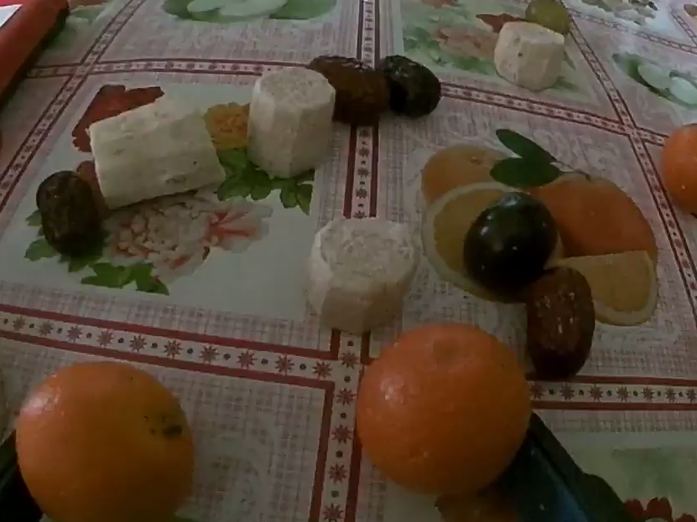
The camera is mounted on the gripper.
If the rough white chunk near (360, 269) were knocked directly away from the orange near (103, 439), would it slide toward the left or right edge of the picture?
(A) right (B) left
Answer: (A) right
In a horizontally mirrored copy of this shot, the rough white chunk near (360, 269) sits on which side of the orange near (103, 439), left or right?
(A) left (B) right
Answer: (A) left
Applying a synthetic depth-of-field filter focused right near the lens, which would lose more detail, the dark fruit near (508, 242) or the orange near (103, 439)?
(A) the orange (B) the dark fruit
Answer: (B) the dark fruit
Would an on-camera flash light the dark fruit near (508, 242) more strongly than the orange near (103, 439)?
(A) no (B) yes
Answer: (A) no
